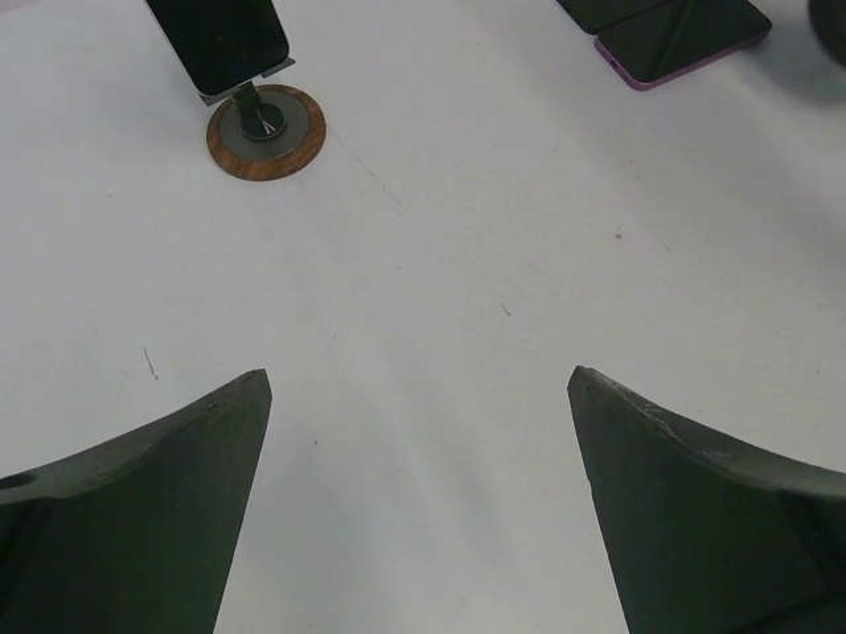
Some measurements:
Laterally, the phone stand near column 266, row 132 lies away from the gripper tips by 4.7 in to the left.
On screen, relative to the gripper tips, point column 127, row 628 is lower.
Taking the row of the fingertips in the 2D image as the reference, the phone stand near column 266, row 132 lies above it.
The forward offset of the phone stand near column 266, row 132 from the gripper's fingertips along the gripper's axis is 11.1 in.
